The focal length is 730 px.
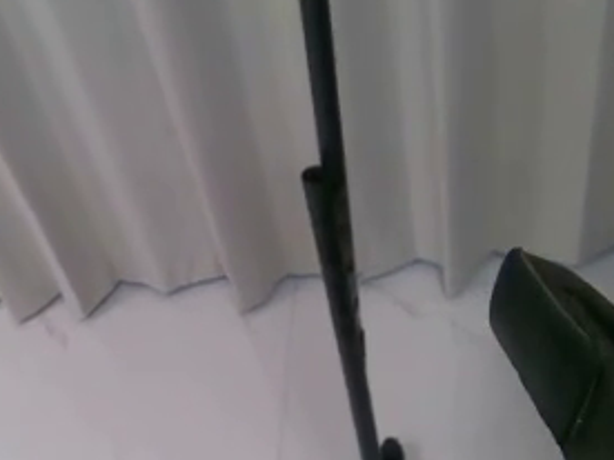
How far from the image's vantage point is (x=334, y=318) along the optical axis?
2.390 feet

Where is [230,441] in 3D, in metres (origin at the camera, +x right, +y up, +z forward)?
(-0.141, -0.386, 1.278)

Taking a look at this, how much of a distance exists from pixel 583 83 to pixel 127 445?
0.975 metres

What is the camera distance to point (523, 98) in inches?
50.26

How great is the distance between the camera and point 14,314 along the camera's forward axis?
5.080ft

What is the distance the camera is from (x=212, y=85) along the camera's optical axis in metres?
1.269

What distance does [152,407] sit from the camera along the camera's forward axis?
134.9cm

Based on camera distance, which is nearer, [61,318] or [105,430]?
[105,430]

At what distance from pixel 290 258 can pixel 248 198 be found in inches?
7.88

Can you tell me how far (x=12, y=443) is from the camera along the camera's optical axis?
131.3 cm

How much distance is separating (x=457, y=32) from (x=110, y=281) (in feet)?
2.876

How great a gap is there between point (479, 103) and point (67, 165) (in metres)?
0.755

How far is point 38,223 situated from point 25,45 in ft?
1.175

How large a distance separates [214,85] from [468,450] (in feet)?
2.456

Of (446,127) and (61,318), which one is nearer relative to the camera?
(446,127)

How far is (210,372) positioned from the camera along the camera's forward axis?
1404 mm

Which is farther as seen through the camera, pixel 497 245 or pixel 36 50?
pixel 497 245

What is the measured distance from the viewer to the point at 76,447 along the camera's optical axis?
1292mm

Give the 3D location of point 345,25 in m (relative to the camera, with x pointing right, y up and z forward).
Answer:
(0.052, 0.321, 1.205)

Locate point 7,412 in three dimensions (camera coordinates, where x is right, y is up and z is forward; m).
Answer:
(-0.616, -0.378, 1.373)

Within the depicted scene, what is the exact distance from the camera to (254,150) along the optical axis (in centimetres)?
138.7
